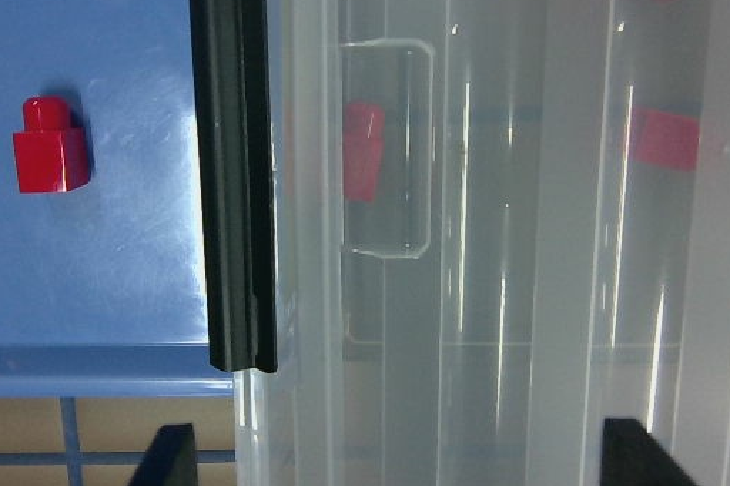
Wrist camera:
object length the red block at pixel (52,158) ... 2.3 inches
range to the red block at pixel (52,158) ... 15.6 inches
